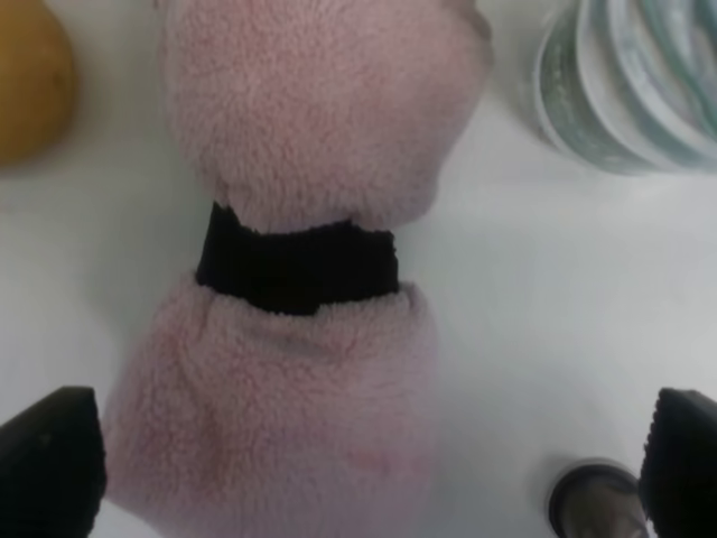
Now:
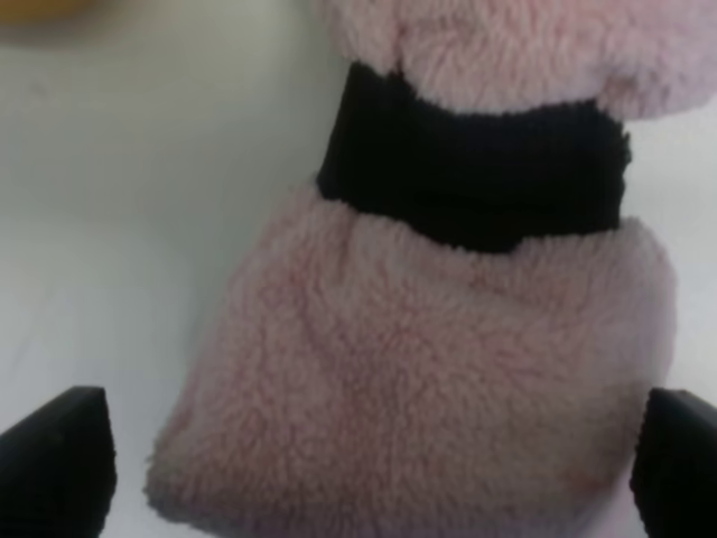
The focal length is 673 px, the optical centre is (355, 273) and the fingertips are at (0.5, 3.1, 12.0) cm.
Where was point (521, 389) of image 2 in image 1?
[310, 402]
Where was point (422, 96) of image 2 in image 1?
[242, 225]
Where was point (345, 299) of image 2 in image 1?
[201, 352]
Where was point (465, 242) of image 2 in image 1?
[284, 309]
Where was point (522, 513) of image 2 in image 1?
[320, 482]
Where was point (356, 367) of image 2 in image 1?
[209, 394]
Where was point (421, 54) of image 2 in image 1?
[236, 201]
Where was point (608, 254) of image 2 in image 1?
[369, 314]
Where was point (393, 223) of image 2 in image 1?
[236, 300]
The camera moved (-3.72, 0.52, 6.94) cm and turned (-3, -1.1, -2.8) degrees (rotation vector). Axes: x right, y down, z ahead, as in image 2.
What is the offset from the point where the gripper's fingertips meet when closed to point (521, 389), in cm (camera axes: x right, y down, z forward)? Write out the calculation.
Same point in image 1: (310, 402)
Lens distortion: small
Without the rotation = (310, 402) rotated by (3, 1.1, 2.8) degrees = (318, 364)
Disparity in x = 318 - 521 = -203 px
Pixels from centre = 318 - 355 = -37 px
Depth = (focal length * move right - pixels from centre * move ahead) / disparity = (673 * (-3.72) - (-37) * 6.94) / (-203) = (-2503.56 - (-256.78)) / (-203) = -2246.78 / (-203) = 11.1 cm
Right of the camera = (x - centre x) * depth / focal length = (521 - 355) * 11.1 / 673 = 2.7 cm
Down from the camera = (y - centre y) * depth / focal length = (389 - 273) * 11.1 / 673 = 1.9 cm
From the fingertips = (right, down, depth) - fingertips = (2.7, 1.9, 11.1) - (0.5, 3.1, 12.0) = (2.2, -1.2, -0.9) cm
Would closing now pinch that exact spot? maybe
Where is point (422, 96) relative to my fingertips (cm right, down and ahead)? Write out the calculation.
Same point in image 1: (242, 225)
Lens distortion: small
Without the rotation = (242, 225) rotated by (3, 1.1, 2.8) degrees = (258, 184)
Disparity in x = 258 - 422 = -164 px
Pixels from centre = 258 - 355 = -97 px
Depth = (focal length * move right - pixels from centre * move ahead) / disparity = (673 * (-3.72) - (-97) * 6.94) / (-164) = (-2503.56 - (-673.18)) / (-164) = -1830.38 / (-164) = 11.2 cm
Right of the camera = (x - centre x) * depth / focal length = (422 - 355) * 11.2 / 673 = 1.1 cm
Down from the camera = (y - centre y) * depth / focal length = (96 - 273) * 11.2 / 673 = -2.9 cm
From the fingertips = (right, down, depth) - fingertips = (1.1, -2.9, 11.2) - (0.5, 3.1, 12.0) = (0.6, -6.0, -0.8) cm
Would closing now pinch that exact spot? no
